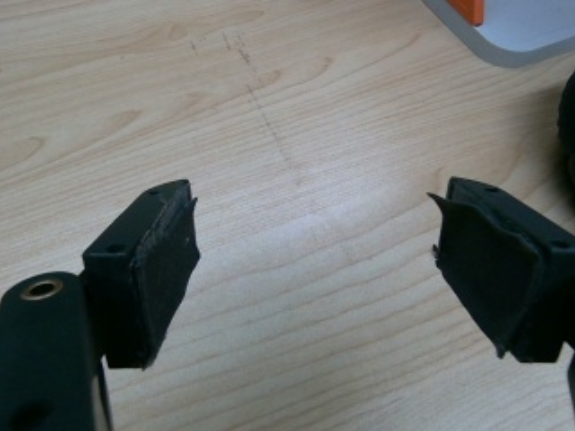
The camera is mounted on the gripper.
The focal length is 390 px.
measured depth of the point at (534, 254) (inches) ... 3
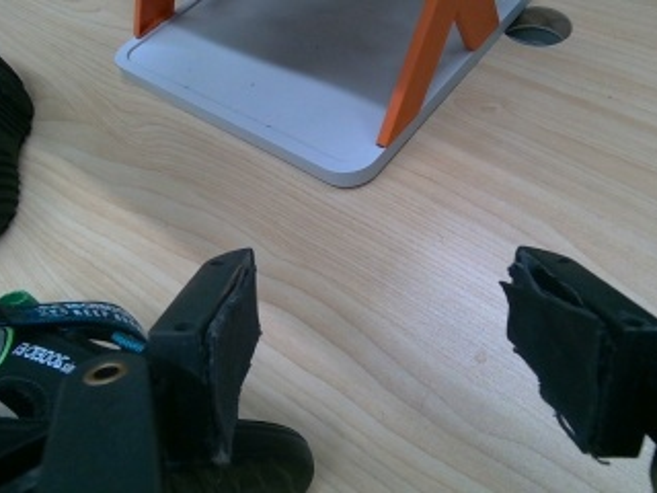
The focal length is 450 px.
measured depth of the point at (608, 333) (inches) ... 3
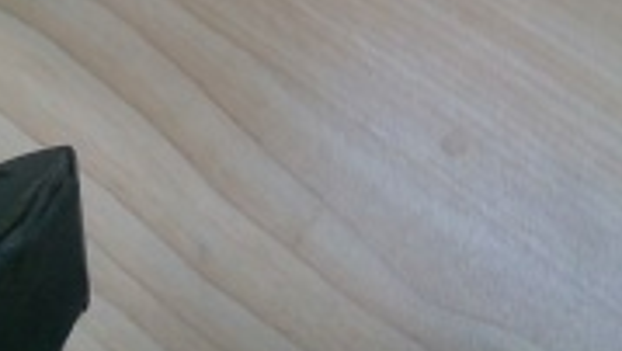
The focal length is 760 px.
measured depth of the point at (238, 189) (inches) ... 6
